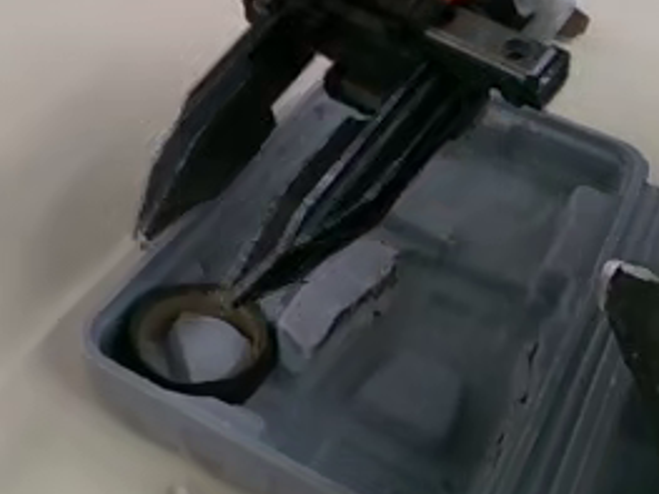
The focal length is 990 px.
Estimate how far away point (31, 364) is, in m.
0.289
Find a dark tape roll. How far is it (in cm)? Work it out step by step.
Pixel: (161, 307)
Endpoints: (123, 327), (276, 354)
Size in pixels = sqrt((276 - 123)^2 + (354 - 327)^2) = 155 px
Real size ≈ 4.4 cm
Distance = focal length * real size / size in pixels = 990 * 4.4 / 155 = 28.1 cm
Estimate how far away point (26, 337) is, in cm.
29.8
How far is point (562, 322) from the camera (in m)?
0.285
